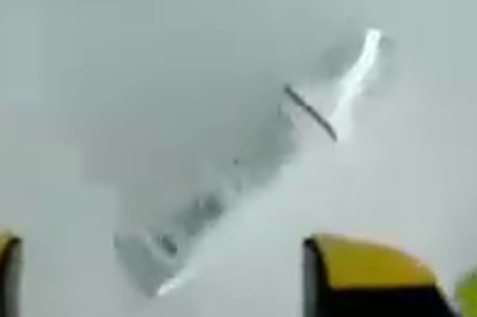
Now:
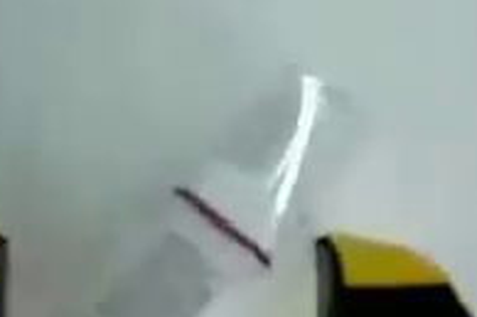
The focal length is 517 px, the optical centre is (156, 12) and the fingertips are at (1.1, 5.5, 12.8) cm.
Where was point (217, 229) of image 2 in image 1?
[308, 113]
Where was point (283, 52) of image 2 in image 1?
[350, 14]
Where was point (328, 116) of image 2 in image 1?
[382, 59]
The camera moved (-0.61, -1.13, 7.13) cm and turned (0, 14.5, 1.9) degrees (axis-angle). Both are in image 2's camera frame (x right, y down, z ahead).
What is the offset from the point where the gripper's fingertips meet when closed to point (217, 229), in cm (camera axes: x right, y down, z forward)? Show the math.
Same point in image 1: (308, 113)
Lens distortion: too large to triangulate
Depth by eye ≈ 10.0 cm
Right of the camera ≈ 1.3 cm
Down from the camera ≈ 4.5 cm
Offset = (right, down, depth) − fingertips = (1.3, 4.5, 10.0) − (1.1, 5.5, 12.8) = (0.2, -1.0, -2.8) cm
Between the fingers? maybe
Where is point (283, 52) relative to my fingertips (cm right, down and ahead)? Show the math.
Same point in image 1: (350, 14)
Lens distortion: too large to triangulate
Depth by eye ≈ 14.8 cm
Right of the camera = (x − centre x) × depth ÷ focal length = (283 − 156) × 14.8 ÷ 517 = 3.6 cm
Down from the camera = (y − centre y) × depth ÷ focal length = (52 − 12) × 14.8 ÷ 517 = 1.1 cm
Offset = (right, down, depth) − fingertips = (3.6, 1.1, 14.8) − (1.1, 5.5, 12.8) = (2.5, -4.4, 2.0) cm
Between the fingers? no
